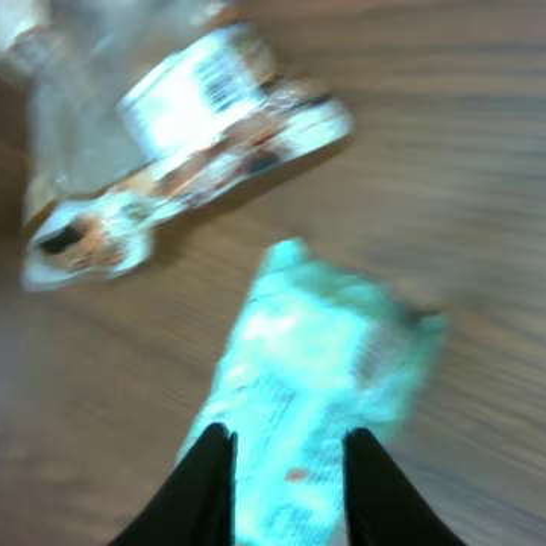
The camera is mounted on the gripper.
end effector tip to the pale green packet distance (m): 0.102
